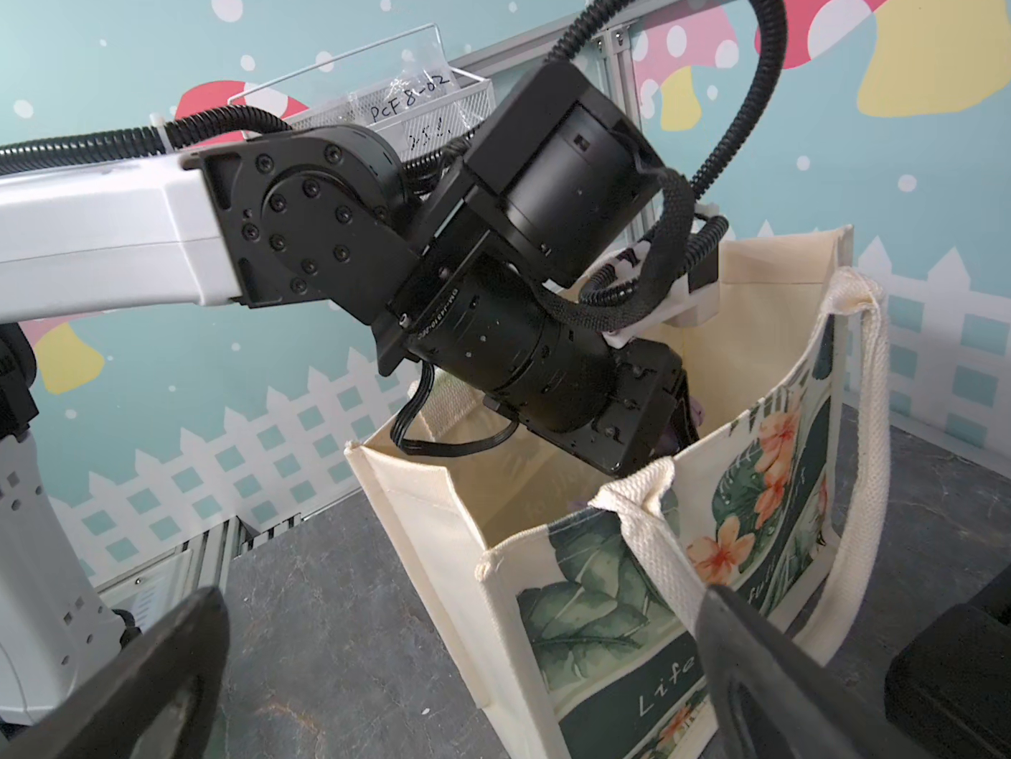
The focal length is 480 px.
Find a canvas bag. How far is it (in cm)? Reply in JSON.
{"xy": [559, 594], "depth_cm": 20.1}
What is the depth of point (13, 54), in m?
0.477
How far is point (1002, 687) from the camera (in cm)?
24.9
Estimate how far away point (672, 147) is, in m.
0.663
